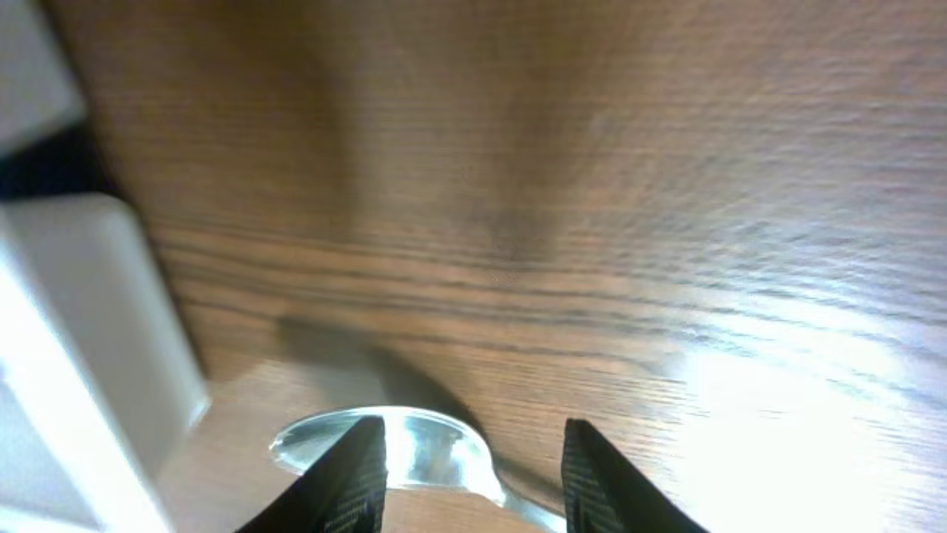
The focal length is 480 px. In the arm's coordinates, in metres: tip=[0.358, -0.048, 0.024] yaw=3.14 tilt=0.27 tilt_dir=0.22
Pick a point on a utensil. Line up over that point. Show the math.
Utensil: pixel (438, 459)
Spot straight below the gripper: (508, 328)
Offset right in the image ≈ -0.019 m
Offset up in the image ≈ -0.048 m
Image right, in the arm's axes = (cos(yaw), sin(yaw)) = (cos(3.14), sin(3.14)) = (-1.000, 0.002)
Image up, in the arm's axes = (-sin(yaw), cos(yaw)) = (-0.002, -1.000)
Move = offset right × image right + offset up × image up = -0.019 × (-1.000, 0.002) + (-0.048) × (-0.002, -1.000) = (0.019, 0.048) m
Target = tip + move = (0.358, -0.048) + (0.019, 0.048) = (0.377, 0.000) m
Length of the move = √(0.019² + 0.048²) = 0.052 m
Lined up already (within 0.02 m)? 0.052 ≥ 0.02, so no
